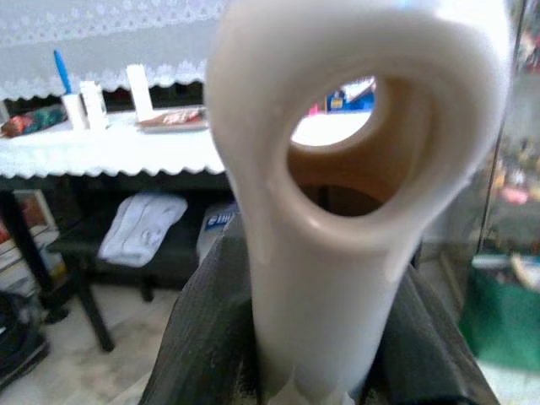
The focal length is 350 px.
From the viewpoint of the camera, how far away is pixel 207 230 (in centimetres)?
85.1

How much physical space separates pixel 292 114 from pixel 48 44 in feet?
4.203

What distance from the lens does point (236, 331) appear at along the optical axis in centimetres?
6.0

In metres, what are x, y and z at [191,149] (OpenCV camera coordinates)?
(-0.188, -0.112, 0.784)

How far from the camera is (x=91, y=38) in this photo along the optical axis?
0.998m

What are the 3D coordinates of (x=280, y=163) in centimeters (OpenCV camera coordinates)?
(0.1, -0.6, 5.4)

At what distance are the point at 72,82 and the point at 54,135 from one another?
26.4 cm

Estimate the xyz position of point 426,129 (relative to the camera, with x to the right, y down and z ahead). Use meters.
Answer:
(0.026, -0.012, 0.058)

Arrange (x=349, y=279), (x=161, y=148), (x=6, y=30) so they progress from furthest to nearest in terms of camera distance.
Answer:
(x=6, y=30), (x=161, y=148), (x=349, y=279)

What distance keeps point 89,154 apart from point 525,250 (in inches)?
51.94

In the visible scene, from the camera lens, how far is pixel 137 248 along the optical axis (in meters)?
0.827

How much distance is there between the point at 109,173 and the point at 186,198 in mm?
218

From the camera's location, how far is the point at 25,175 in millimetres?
916

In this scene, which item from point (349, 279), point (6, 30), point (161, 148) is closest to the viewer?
point (349, 279)

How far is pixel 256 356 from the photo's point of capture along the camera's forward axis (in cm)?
6.3

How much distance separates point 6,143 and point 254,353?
1.112 meters

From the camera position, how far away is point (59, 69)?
0.898 m

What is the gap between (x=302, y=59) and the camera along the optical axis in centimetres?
4.7

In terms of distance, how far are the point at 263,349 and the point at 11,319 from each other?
128.2 centimetres

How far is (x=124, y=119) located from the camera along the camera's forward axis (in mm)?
960

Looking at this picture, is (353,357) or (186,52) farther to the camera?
(186,52)

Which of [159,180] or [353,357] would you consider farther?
[159,180]

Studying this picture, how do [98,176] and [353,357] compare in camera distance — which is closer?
[353,357]
